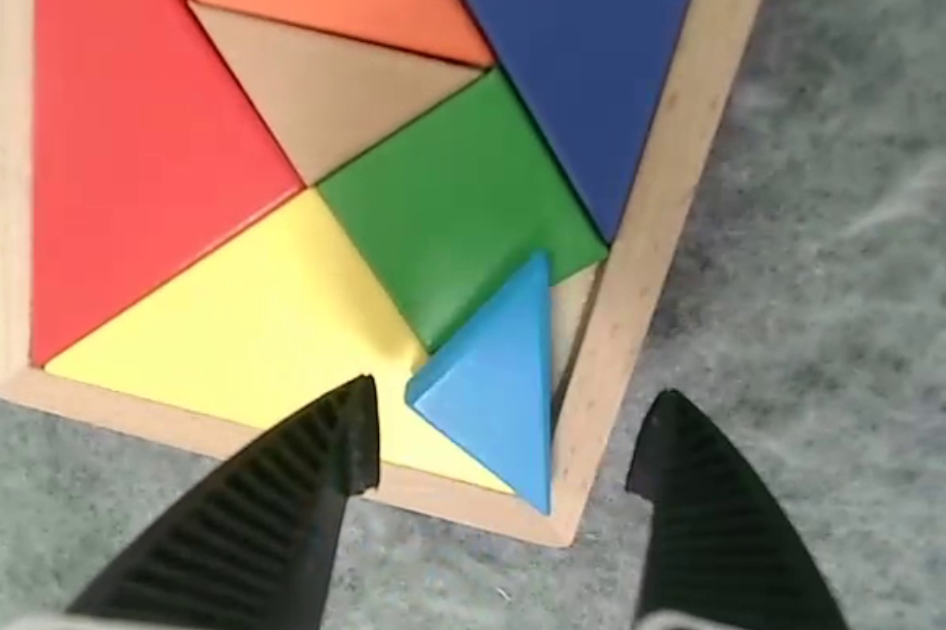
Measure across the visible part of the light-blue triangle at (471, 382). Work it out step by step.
Actual span ≈ 2.7 cm
Endpoints: (409, 382), (551, 382)
Span in the image = 551 − 409 = 142 px
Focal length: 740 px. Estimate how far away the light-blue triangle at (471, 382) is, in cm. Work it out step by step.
Depth = focal length × actual span ÷ span in the image = 740 × 2.7 ÷ 142 = 14.1 cm
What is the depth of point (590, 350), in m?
0.140
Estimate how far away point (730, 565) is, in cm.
8.7
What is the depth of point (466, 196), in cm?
13.5
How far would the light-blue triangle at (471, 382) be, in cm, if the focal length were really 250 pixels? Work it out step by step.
Depth = focal length × actual span ÷ span in the image = 250 × 2.7 ÷ 142 = 4.8 cm
